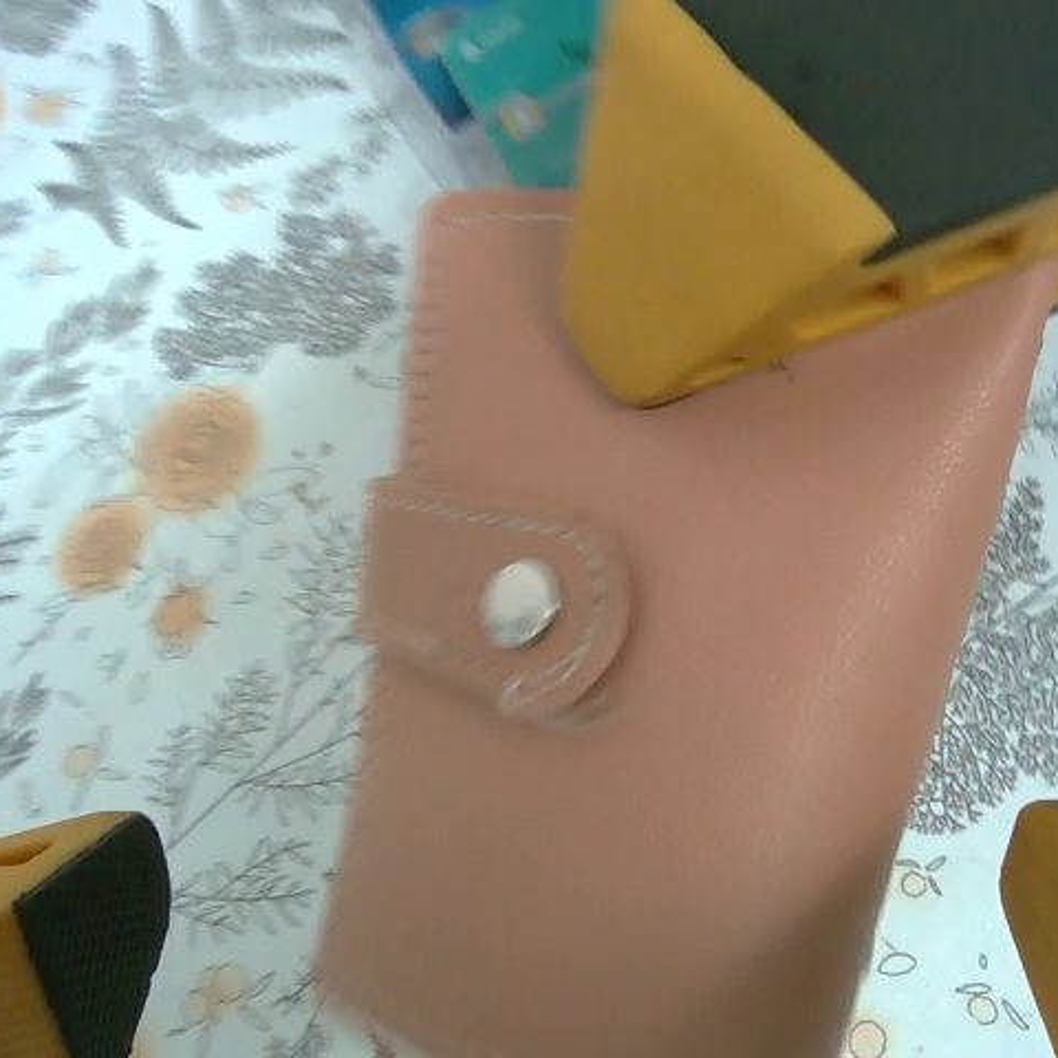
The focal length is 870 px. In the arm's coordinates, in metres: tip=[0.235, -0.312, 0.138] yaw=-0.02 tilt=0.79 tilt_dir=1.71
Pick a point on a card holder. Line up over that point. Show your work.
Card holder: at (706, 664)
Where the gripper would land: (582, 852)
Offset right in the picture ≈ 0.015 m
Offset up in the picture ≈ 0.018 m
Picture right, in the arm's axes = (cos(yaw), sin(yaw)) = (cos(-0.02), sin(-0.02)) = (1.000, -0.020)
Picture up, in the arm's axes = (-sin(yaw), cos(yaw)) = (0.020, 1.000)
Move = offset right × picture right + offset up × picture up = 0.015 × (1.000, -0.020) + 0.018 × (0.020, 1.000) = (0.015, 0.018) m
New position = tip + move = (0.235, -0.312) + (0.015, 0.018) = (0.250, -0.294) m
Length of the move = √(0.015² + 0.018²) = 0.023 m
Lined up to begin with (within 0.02 m)? 0.023 ≥ 0.02, so no
